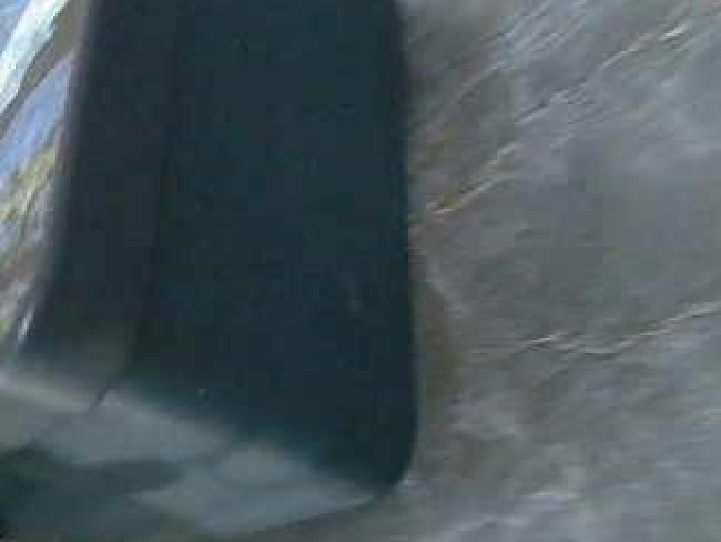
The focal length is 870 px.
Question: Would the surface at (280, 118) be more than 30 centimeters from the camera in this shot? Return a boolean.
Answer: false

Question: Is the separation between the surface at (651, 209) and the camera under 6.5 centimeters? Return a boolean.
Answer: false

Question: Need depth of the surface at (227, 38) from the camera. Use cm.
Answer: 15.2 centimeters

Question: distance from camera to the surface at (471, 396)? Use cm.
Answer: 17.2 centimeters

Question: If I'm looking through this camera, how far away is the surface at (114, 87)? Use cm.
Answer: 12.6 centimeters

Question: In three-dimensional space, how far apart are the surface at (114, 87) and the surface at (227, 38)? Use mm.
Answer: 31 millimeters

